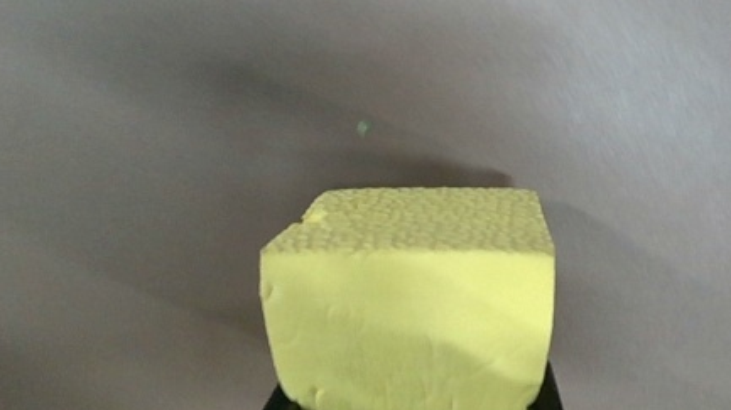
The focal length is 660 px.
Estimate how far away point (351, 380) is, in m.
0.125
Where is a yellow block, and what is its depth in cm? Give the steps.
Location: (409, 296)
Opposite edges: (276, 362), (546, 362)
Size in pixels = 546 − 276 = 270 px
Real size ≈ 5.2 cm
Depth = focal length × real size / size in pixels = 660 × 5.2 / 270 = 12.7 cm
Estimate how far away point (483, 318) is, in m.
0.122
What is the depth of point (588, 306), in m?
0.200
